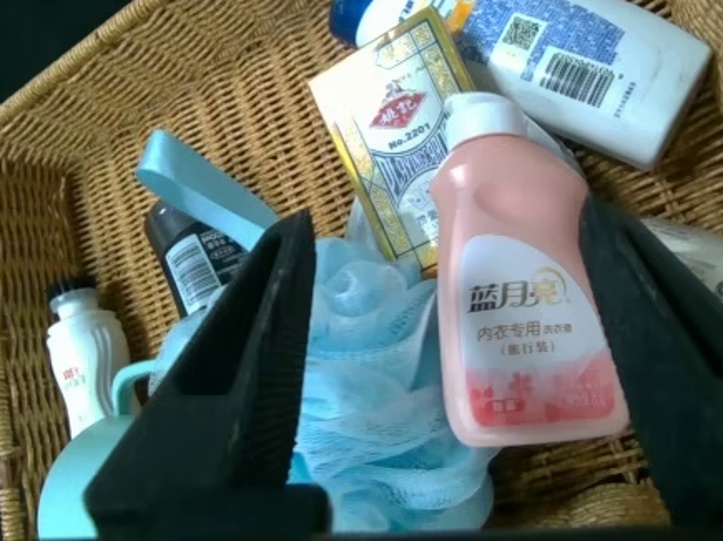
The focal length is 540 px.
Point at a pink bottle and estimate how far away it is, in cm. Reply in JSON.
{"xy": [531, 374], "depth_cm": 15.1}
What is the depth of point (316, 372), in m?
0.174
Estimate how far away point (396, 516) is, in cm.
17.6
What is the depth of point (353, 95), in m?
0.220
